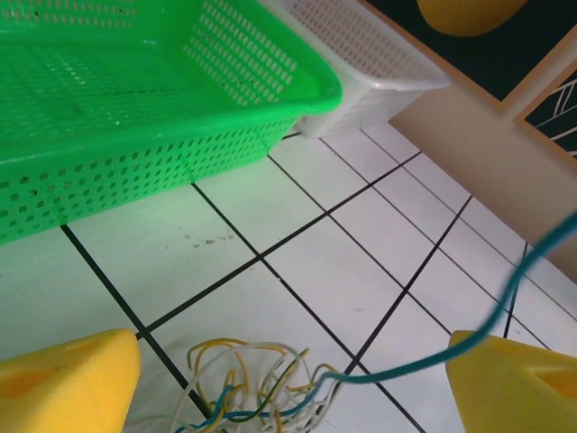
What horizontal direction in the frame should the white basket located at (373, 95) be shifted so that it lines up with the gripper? left
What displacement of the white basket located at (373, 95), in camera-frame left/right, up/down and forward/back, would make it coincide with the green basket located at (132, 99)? left: 22.5 centimeters, down: 2.0 centimeters, back: 4.7 centimeters
